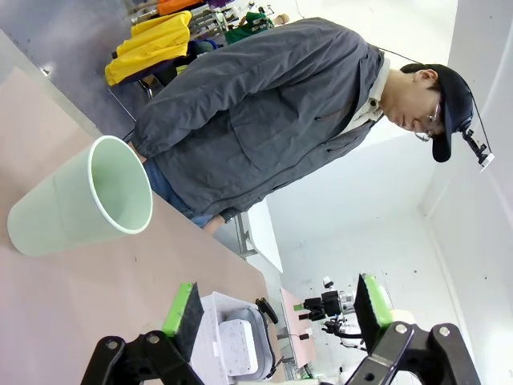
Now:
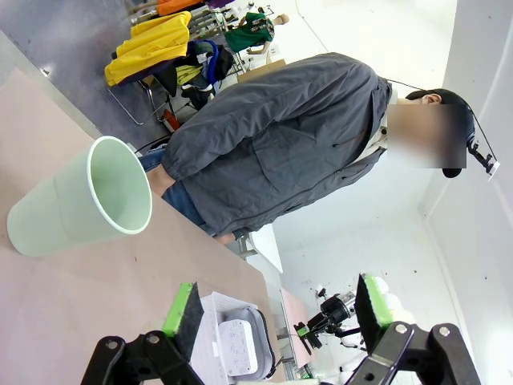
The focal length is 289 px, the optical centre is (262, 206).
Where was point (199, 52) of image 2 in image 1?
[200, 52]
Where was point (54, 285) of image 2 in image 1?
[54, 285]
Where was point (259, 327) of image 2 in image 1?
[259, 327]
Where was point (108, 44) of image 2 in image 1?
[108, 44]
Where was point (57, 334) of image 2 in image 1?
[57, 334]
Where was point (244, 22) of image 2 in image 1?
[245, 22]
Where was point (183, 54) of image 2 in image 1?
[184, 53]
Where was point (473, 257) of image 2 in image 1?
[473, 257]
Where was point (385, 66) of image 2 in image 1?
hidden
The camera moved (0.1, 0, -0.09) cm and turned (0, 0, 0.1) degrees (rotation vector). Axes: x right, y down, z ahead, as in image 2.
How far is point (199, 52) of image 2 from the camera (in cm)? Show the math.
In image 1: (200, 52)
Lens distortion: too large to triangulate
Depth by eye ~ 218.0 cm
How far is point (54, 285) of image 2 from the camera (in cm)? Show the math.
In image 1: (54, 285)
Lens distortion: too large to triangulate
Depth by eye ~ 26.8 cm
